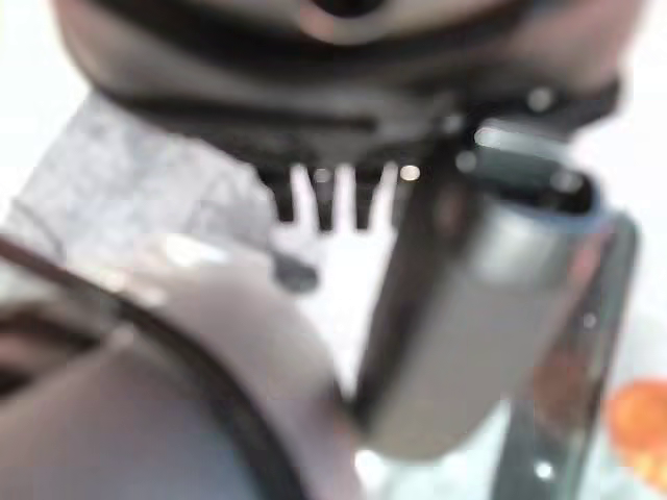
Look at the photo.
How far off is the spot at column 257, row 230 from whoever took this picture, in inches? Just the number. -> 21.9
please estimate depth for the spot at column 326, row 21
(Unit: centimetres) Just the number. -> 3.6
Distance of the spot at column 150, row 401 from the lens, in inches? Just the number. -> 2.6
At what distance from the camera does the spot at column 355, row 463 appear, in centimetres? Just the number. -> 8.9
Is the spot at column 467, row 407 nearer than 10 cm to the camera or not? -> Yep
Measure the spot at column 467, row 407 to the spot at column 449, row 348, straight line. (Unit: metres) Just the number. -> 0.023
